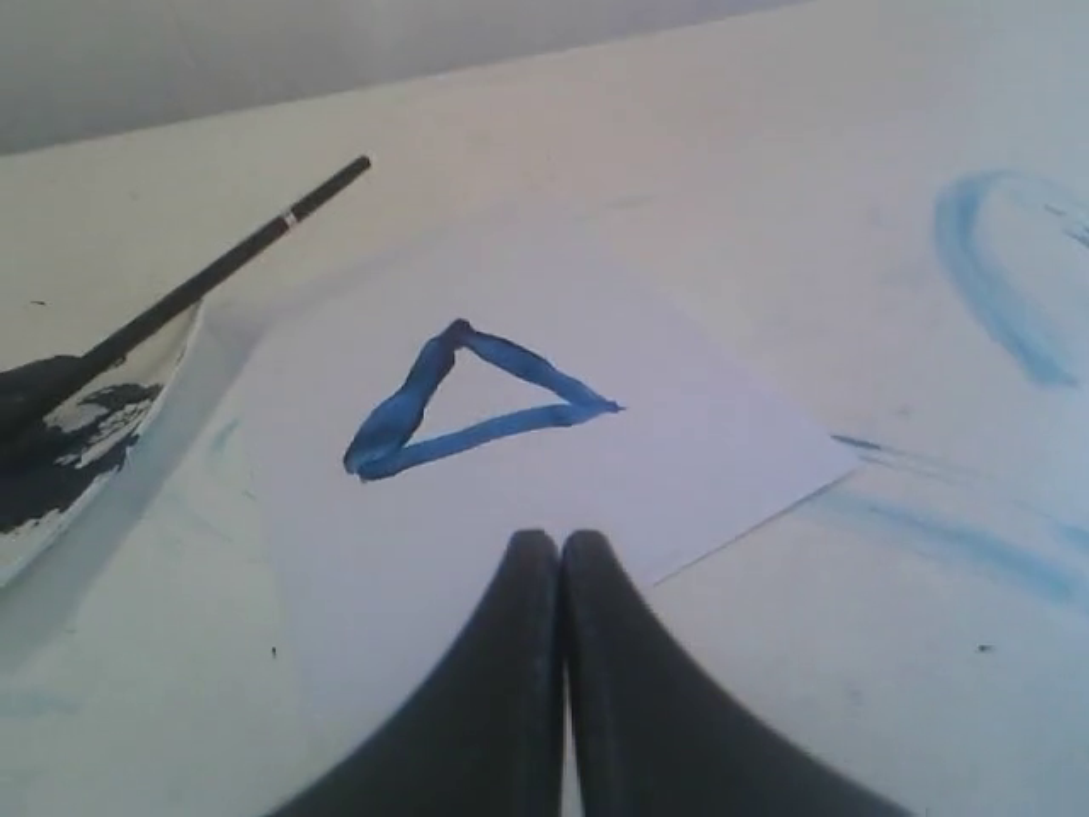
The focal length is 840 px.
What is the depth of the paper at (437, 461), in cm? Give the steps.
True size ≈ 21.4 cm
Edge pixels: (270, 547), (695, 330)
Size in the image = √((695 − 270)² + (547 − 330)²) = 477 px
Distance from the camera = focal length × true size / size in the image = 840 × 21.4 / 477 = 37.7 cm
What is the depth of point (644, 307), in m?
0.424
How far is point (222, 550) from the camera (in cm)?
35.7
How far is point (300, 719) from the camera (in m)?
0.287
